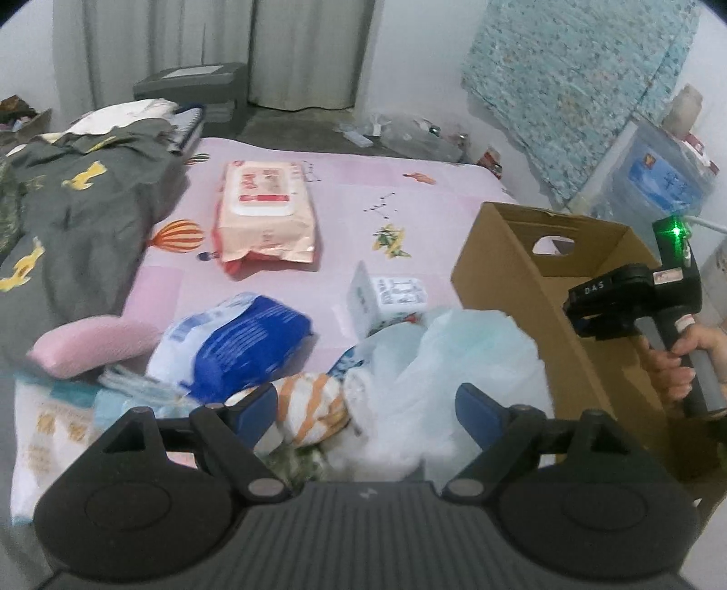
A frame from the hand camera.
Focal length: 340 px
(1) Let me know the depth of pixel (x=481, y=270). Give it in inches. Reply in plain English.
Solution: The distance between the lens and pixel (x=481, y=270) is 13.2 in.
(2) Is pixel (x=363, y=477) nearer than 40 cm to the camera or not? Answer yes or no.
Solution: Yes
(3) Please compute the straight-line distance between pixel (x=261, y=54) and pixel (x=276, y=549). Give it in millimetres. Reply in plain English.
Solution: As the crow flies, pixel (x=261, y=54) to pixel (x=276, y=549) is 2408 mm.
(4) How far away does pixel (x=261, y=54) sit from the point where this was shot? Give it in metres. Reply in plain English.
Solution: The distance between the lens and pixel (x=261, y=54) is 1.654 m.
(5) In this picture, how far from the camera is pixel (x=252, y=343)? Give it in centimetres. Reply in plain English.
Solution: From the lens, pixel (x=252, y=343) is about 24.2 cm away.
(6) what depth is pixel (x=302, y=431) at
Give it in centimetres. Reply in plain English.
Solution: Seen from the camera, pixel (x=302, y=431) lies at a depth of 17.8 cm.
